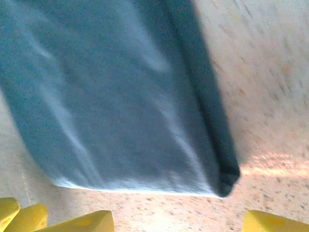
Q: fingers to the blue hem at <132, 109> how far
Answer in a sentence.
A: Distance from the claw tips to the blue hem at <132, 109> is estimated at 7.9 centimeters.
